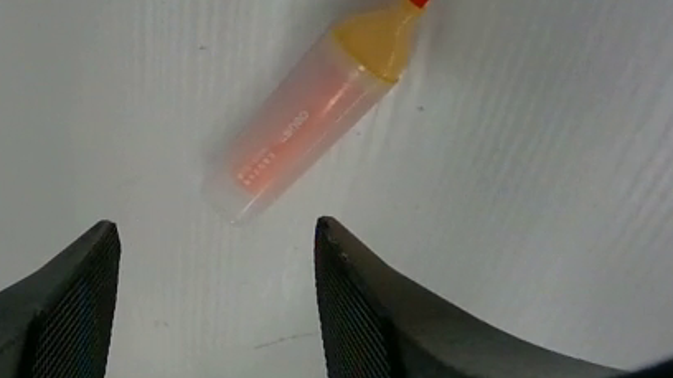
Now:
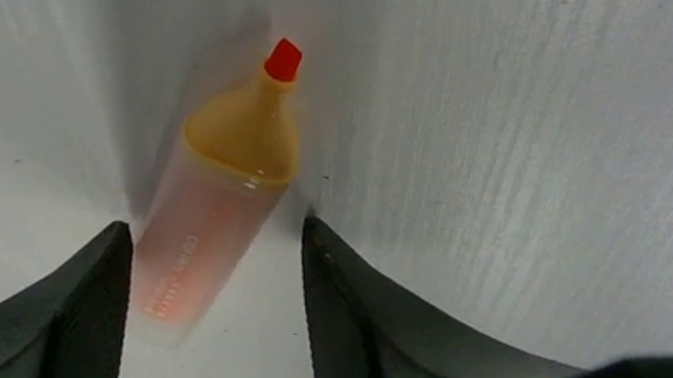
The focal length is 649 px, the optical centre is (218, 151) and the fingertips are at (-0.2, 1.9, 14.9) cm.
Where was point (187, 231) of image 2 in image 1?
[302, 106]
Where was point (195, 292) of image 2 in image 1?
[284, 168]
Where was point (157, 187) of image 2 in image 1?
[295, 65]
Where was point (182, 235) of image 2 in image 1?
[296, 109]
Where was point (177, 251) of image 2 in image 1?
[286, 123]
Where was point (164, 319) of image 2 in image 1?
[247, 188]
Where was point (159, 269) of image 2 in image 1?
[264, 138]
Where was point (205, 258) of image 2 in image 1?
[306, 135]
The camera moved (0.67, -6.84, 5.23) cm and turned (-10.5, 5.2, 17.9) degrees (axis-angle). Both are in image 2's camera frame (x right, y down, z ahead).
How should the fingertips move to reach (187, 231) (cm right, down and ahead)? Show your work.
Match in image 1: (302, 106)
Lens distortion: small
With the camera's turn undone = (302, 106) rotated by (10.5, -5.2, -17.9) degrees = (208, -29)
Shift in y = -29 - 231 = -260 px
Pixels from centre = -29 - 151 = -180 px
Depth = (focal length · move down - pixels from centre · move ahead) / shift = (649 · (-6.84) - (-180) · 5.23) / (-260) = (-4439.16 - (-941.4)) / (-260) = -3497.76 / (-260) = 13.5 cm
Right of the camera = (x - centre x) · depth / focal length = (187 - 218) · 13.5 / 649 = -0.6 cm
Down from the camera = (y - centre y) · depth / focal length = (231 - 151) · 13.5 / 649 = 1.7 cm
Offset = (right, down, depth) - fingertips = (-0.6, 1.7, 13.5) - (-0.2, 1.9, 14.9) = (-0.4, -0.2, -1.4) cm
Would the fingertips close on that exact spot? maybe
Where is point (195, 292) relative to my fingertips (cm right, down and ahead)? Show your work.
Match in image 1: (284, 168)
Lens distortion: small
With the camera's turn undone = (284, 168) rotated by (10.5, -5.2, -17.9) degrees = (210, 38)
Shift in y = 38 - 292 = -254 px
Pixels from centre = 38 - 151 = -113 px
Depth = (focal length · move down - pixels from centre · move ahead) / shift = (649 · (-6.84) - (-113) · 5.23) / (-254) = (-4439.16 - (-590.99)) / (-254) = -3848.17 / (-254) = 15.2 cm
Right of the camera = (x - centre x) · depth / focal length = (195 - 218) · 15.2 / 649 = -0.5 cm
Down from the camera = (y - centre y) · depth / focal length = (292 - 151) · 15.2 / 649 = 3.3 cm
Offset = (right, down, depth) - fingertips = (-0.5, 3.3, 15.2) - (-0.2, 1.9, 14.9) = (-0.3, 1.4, 0.3) cm
Would the fingertips close on that exact spot? maybe
